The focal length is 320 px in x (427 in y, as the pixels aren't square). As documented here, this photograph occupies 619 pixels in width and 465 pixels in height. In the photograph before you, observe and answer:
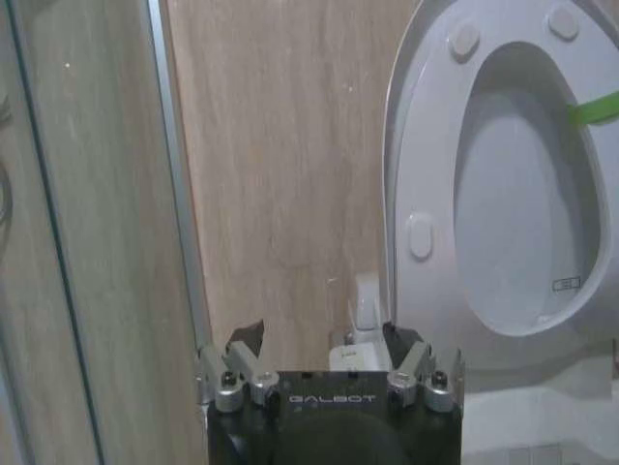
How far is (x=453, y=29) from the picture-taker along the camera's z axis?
50.7 centimetres

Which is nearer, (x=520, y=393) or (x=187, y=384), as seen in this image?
(x=520, y=393)

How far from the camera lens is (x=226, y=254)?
2.561 ft

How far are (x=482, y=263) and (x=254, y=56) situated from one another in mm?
590

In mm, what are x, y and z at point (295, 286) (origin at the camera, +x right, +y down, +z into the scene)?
(-40, 95, 809)

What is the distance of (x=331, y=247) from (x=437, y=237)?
14.85 inches

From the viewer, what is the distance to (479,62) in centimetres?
49.0

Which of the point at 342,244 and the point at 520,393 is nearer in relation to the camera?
the point at 520,393

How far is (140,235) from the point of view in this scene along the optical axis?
0.694m

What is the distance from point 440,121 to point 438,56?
0.073 metres

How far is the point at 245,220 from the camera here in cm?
77.6

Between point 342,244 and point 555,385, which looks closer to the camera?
point 555,385

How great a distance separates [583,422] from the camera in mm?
433

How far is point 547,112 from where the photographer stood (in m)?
0.469

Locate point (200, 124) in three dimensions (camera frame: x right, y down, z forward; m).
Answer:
(-0.264, -0.203, 0.750)

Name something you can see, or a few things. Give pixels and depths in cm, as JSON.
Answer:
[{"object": "lid", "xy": [522, 193], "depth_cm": 49.2}]

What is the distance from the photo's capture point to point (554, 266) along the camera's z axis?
1.540 feet

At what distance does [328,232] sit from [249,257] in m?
0.204
